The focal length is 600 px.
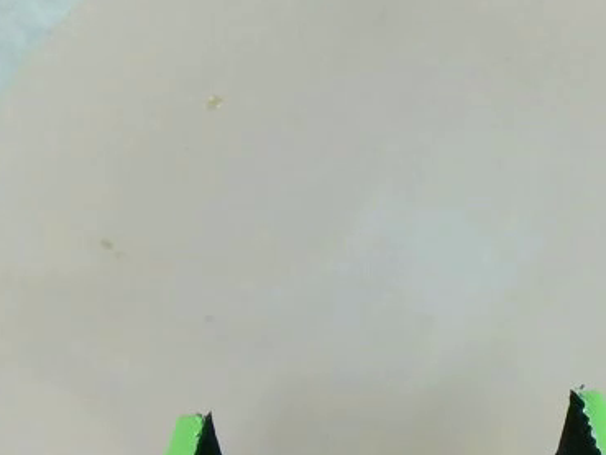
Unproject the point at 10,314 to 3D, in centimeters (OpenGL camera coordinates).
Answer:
(-22.6, -6.3, -41.8)

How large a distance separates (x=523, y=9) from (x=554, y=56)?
4.5 centimetres

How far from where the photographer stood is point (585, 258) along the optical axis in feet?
1.241

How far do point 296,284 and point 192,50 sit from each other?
7.66 inches

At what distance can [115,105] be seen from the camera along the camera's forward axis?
0.435 meters

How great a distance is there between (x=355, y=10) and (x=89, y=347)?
314 millimetres

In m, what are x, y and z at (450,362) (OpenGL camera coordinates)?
(0.097, -0.089, -0.377)

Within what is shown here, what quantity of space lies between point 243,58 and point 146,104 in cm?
8.0

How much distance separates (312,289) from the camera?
1.297 feet

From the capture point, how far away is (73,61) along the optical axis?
0.447m

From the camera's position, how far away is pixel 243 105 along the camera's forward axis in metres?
0.423

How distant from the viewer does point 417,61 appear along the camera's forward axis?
41.5 centimetres

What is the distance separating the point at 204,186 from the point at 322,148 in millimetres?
87

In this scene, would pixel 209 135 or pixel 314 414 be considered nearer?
pixel 314 414

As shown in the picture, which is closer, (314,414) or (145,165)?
(314,414)

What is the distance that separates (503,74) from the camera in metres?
0.406

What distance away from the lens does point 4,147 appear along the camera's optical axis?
1.451 feet

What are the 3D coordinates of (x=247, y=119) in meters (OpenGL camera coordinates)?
(-0.040, 0.078, -0.421)

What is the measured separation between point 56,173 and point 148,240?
97mm

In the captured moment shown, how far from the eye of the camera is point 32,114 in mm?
444

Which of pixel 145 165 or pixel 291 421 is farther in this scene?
pixel 145 165
